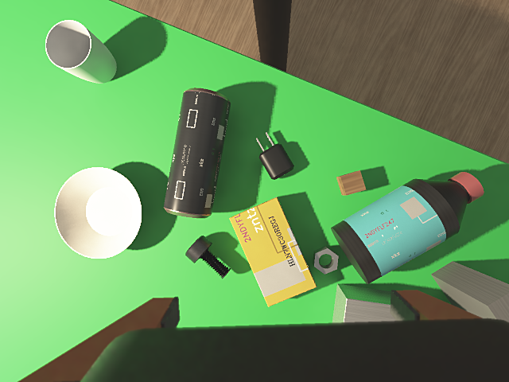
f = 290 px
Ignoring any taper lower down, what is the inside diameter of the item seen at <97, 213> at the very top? ~102 millimeters
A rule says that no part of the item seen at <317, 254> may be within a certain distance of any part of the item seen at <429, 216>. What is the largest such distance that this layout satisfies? ~8 millimeters
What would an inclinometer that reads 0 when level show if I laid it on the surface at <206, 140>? ~30 degrees
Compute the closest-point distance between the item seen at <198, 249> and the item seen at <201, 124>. ~23 millimeters
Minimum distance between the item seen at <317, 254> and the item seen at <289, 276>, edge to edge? ~6 millimeters
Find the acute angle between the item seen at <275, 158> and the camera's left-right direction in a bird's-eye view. ~60 degrees
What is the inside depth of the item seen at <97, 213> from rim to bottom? ~22 millimeters
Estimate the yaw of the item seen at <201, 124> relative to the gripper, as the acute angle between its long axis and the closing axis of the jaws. ~78 degrees
